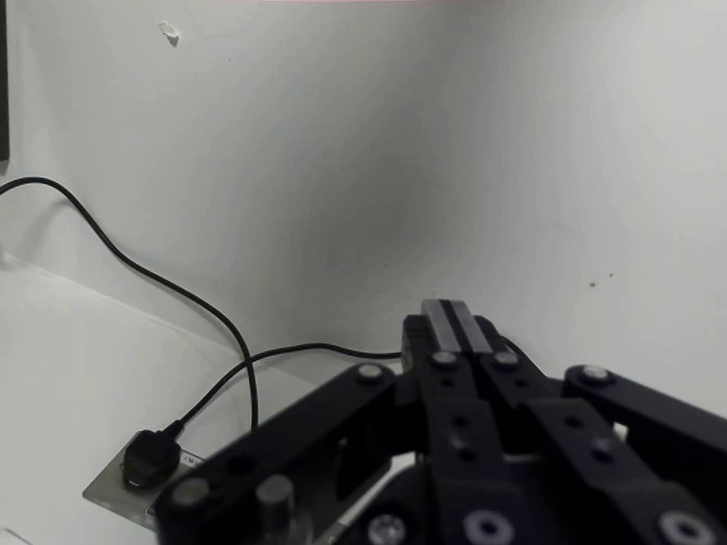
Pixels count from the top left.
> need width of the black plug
Somewhere near 4.9cm.
